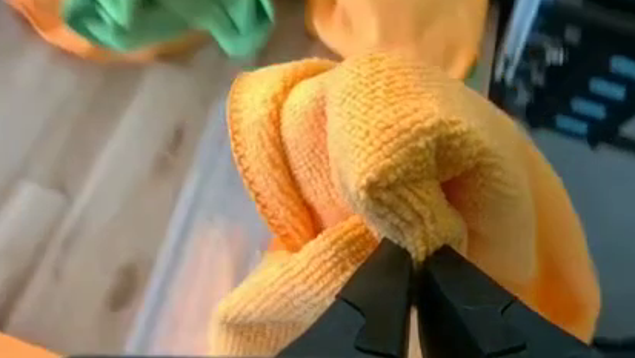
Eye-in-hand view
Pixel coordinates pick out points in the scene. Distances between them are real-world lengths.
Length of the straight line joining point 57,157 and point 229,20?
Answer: The distance is about 189 millimeters.
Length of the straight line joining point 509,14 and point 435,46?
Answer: The distance is about 115 millimeters.
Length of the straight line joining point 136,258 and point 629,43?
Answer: The distance is about 546 millimeters.
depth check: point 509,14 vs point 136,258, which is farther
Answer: Point 509,14 is farther.
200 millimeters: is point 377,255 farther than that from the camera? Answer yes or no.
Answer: no
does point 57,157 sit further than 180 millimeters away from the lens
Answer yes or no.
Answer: yes
